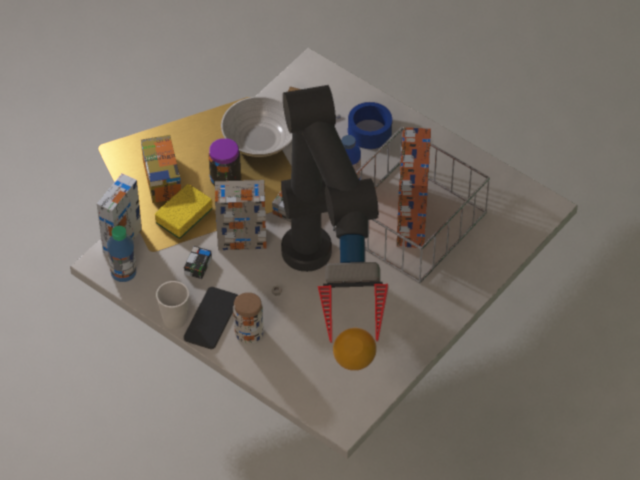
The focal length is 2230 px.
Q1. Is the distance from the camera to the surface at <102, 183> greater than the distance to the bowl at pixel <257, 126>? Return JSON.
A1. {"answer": true}

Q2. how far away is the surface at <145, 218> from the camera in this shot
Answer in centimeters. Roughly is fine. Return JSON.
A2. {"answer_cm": 487}

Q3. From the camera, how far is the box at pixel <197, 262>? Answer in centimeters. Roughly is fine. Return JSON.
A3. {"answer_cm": 476}

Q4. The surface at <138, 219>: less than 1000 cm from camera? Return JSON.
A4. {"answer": true}

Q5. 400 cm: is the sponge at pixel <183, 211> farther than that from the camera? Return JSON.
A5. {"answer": true}

